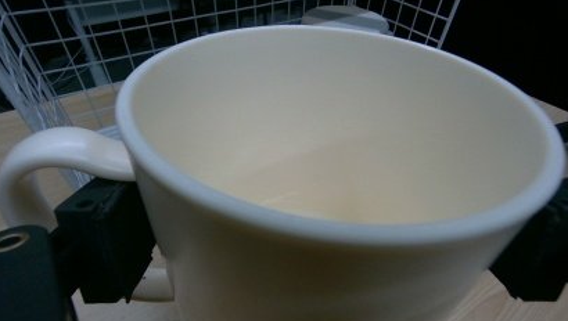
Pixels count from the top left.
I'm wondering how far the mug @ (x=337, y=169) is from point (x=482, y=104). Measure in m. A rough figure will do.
0.07 meters.
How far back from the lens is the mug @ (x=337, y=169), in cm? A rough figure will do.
14 centimeters.
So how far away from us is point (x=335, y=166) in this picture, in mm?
141 millimeters.
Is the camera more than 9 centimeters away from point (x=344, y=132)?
Yes.
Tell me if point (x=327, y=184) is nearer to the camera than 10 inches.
Yes.
